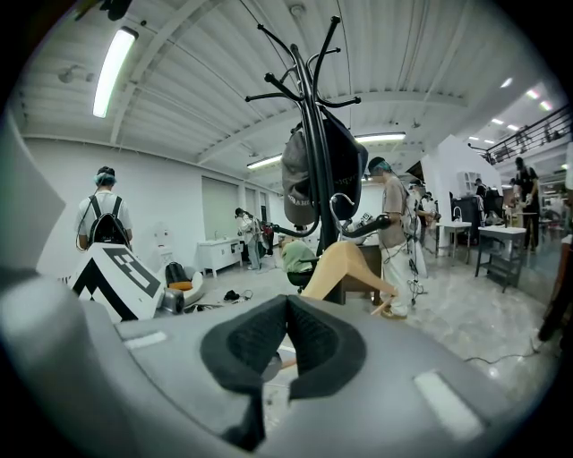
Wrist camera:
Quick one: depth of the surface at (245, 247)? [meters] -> 3.850
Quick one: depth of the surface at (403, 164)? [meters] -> 3.575
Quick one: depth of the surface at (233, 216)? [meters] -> 4.214
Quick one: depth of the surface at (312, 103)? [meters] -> 0.264
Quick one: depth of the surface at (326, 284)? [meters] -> 0.160
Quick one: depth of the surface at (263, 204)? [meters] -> 4.930
